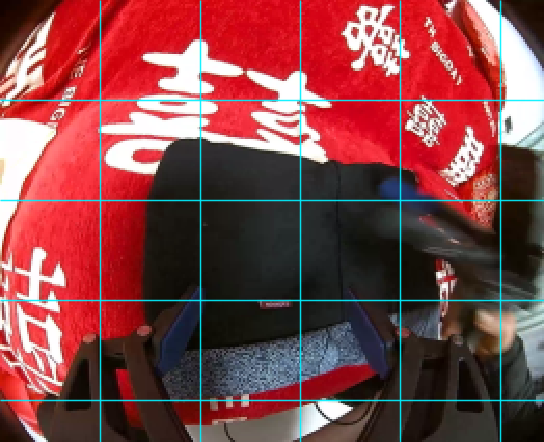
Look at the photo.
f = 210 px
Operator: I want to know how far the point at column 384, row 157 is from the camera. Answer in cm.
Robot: approx. 46.2 centimetres
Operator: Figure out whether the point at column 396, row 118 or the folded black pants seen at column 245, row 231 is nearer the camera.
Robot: the folded black pants seen at column 245, row 231
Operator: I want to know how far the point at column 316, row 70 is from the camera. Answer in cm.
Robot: approx. 30.3 centimetres
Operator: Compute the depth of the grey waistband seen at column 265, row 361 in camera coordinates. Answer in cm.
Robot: approx. 11.2 centimetres
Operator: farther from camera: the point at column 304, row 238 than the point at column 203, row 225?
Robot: yes
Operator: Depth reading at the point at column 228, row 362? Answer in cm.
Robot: approx. 10.4 centimetres
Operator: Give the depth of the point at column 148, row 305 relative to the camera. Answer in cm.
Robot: approx. 10.8 centimetres
